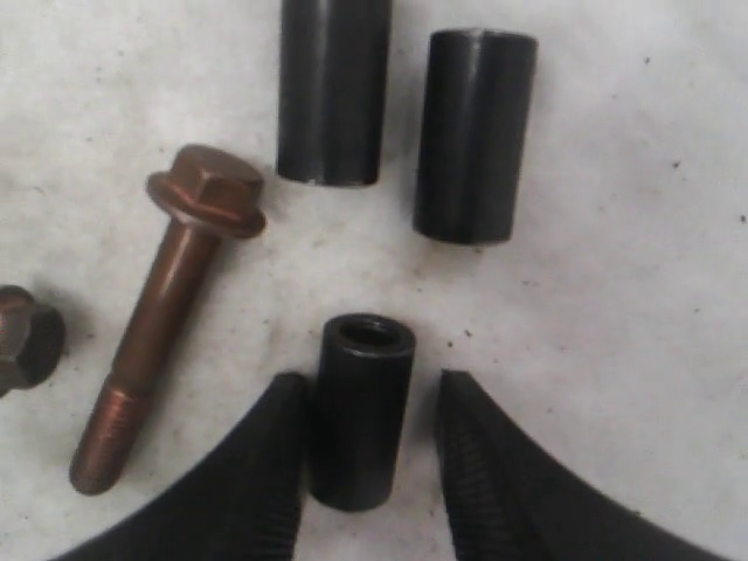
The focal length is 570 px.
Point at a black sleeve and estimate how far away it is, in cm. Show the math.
Location: (362, 427)
Edges: (340, 510), (373, 314)
Apparent size = sqrt((373 - 340)**2 + (510 - 314)**2) = 199 px
Actual size ~ 3.8 cm
Distance from the camera = focal length * actual size / apparent size = 570 * 3.8 / 199 = 10.9 cm
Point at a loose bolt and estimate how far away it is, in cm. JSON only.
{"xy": [175, 316], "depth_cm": 10.3}
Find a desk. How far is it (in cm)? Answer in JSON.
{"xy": [618, 351], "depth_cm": 12.3}
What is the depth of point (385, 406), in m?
0.104
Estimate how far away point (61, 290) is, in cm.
11.0
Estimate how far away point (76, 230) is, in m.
0.107
